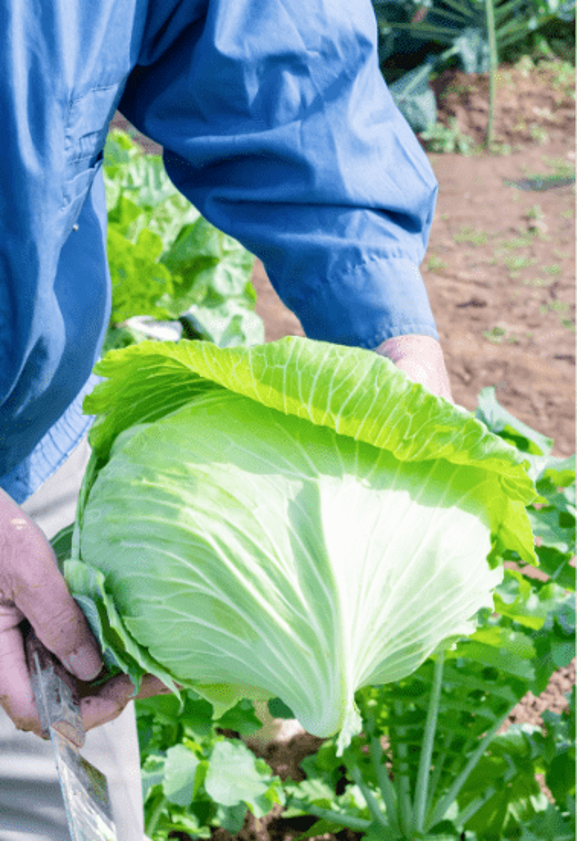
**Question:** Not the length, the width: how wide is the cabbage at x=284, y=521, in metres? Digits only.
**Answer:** 0.225

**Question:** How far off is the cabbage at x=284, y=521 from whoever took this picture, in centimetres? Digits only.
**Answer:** 62.0

